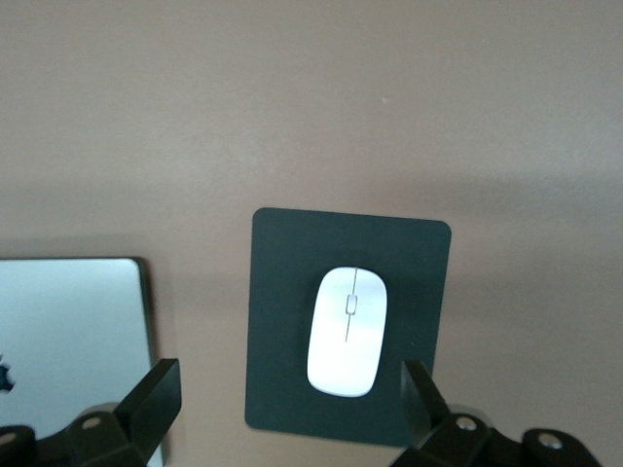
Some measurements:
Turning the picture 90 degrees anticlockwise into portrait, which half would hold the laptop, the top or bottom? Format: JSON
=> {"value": "bottom"}
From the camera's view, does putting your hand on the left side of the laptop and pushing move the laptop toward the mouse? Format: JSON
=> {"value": "yes"}
